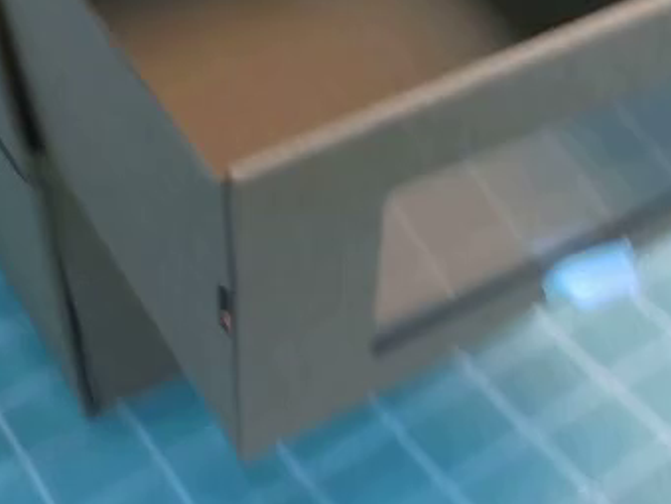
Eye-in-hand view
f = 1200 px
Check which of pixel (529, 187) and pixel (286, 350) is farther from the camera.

Pixel (529, 187) is the farther one.

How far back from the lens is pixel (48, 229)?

It's 0.461 m away.

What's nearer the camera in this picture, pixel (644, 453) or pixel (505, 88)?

Pixel (505, 88), it seems.

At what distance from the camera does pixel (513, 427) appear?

The camera is 0.532 m from pixel (513, 427).

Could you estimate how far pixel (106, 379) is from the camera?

Its depth is about 0.532 m.

